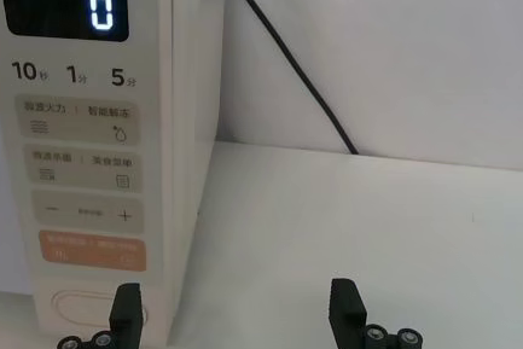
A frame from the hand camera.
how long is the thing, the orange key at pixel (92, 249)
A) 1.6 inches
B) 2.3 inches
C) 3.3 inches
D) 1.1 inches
B
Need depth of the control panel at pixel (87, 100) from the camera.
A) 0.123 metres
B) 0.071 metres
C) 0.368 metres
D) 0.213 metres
D
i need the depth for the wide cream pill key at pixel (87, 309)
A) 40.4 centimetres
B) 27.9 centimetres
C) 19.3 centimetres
B
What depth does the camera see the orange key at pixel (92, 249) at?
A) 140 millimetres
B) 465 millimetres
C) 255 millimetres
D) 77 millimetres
C
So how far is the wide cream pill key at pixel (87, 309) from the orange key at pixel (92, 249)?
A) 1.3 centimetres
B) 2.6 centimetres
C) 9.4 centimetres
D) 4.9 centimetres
D
